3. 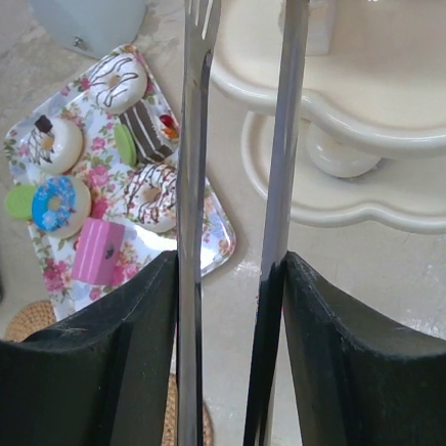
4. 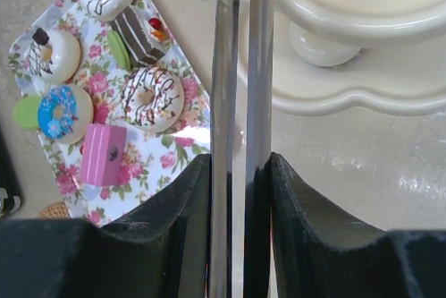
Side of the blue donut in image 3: left.
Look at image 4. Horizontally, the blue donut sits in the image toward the left.
